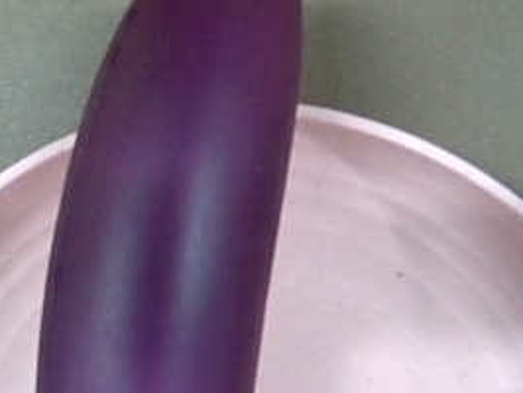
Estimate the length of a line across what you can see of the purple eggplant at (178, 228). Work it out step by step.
Physical size ≈ 3.4 cm
Endpoints: (59, 210), (273, 243)
Size in the image = √((273 - 59)² + (243 - 210)²) = 217 px
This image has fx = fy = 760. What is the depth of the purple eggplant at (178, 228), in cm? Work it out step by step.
Distance from the camera = focal length × physical size / size in the image = 760 × 3.4 / 217 = 11.9 cm
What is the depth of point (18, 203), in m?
0.18
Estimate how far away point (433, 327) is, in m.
0.19
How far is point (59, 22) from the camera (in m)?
0.20
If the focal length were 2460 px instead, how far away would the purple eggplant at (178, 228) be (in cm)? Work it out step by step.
Distance from the camera = focal length × physical size / size in the image = 2460 × 3.4 / 217 = 38.5 cm
